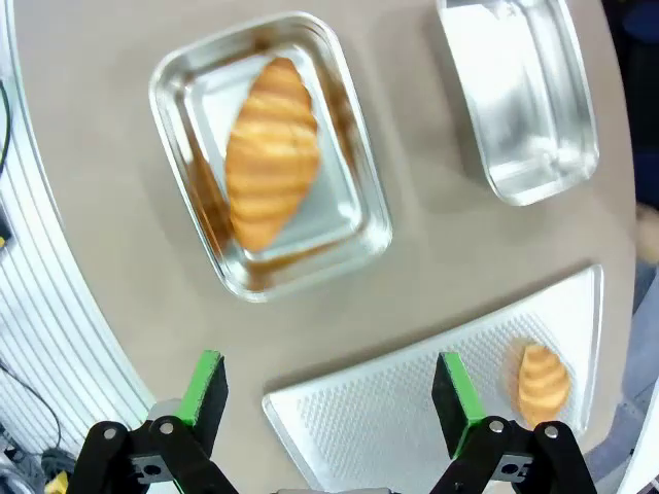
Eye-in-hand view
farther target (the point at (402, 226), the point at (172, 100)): the point at (402, 226)
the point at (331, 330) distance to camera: 34.1 cm
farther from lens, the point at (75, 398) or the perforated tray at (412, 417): the point at (75, 398)
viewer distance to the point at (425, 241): 32.5 cm
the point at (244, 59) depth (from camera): 25.5 cm
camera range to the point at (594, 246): 35.3 cm
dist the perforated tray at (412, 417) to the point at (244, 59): 39.2 cm
